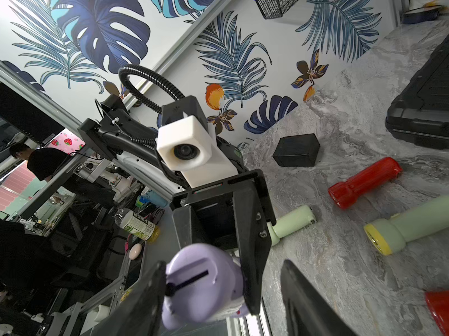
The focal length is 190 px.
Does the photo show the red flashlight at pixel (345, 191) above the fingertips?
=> Yes.
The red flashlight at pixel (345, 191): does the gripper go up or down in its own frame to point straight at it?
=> Move the gripper down.
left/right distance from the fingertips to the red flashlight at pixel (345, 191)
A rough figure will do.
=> Maybe 23 centimeters right.
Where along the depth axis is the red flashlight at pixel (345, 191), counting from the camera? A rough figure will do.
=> 36 centimeters.
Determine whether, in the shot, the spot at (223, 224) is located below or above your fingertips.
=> In the shot, the spot at (223, 224) is above the fingertips.
